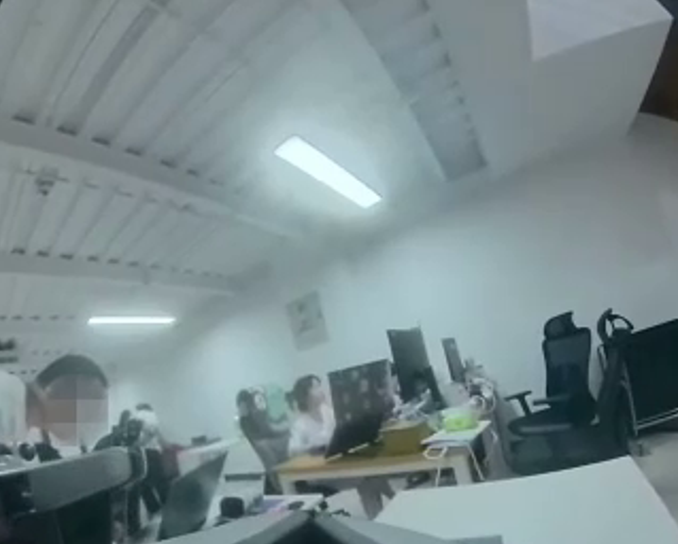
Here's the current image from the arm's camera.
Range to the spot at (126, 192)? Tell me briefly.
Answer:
The spot at (126, 192) is at a depth of 2.63 m.
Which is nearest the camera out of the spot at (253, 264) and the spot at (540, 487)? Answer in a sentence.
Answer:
Between the spot at (253, 264) and the spot at (540, 487), the one that comes first in depth is the spot at (540, 487).
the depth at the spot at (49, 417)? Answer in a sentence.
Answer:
Relative to the camera, the spot at (49, 417) sits at a depth of 0.74 m.
